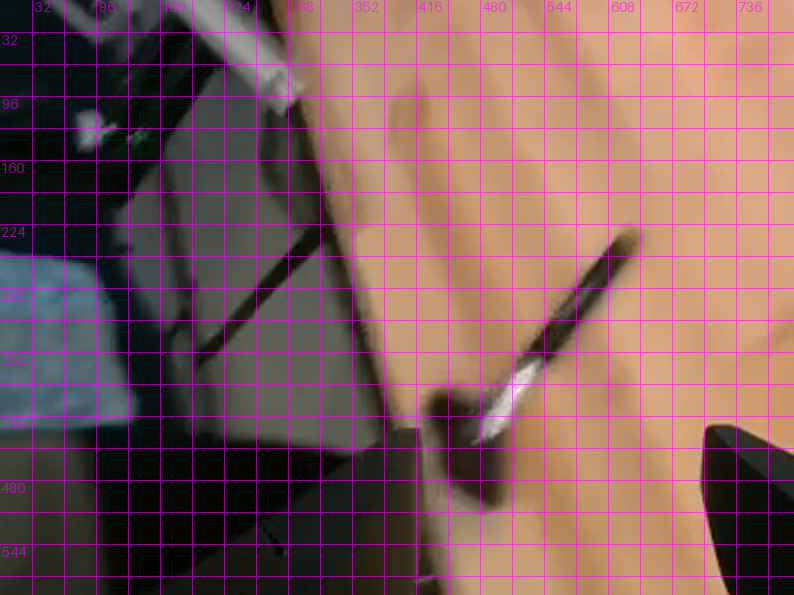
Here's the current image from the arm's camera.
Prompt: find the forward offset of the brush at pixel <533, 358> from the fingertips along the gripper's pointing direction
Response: 22.2 centimeters

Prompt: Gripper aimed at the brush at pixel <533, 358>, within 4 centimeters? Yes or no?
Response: No

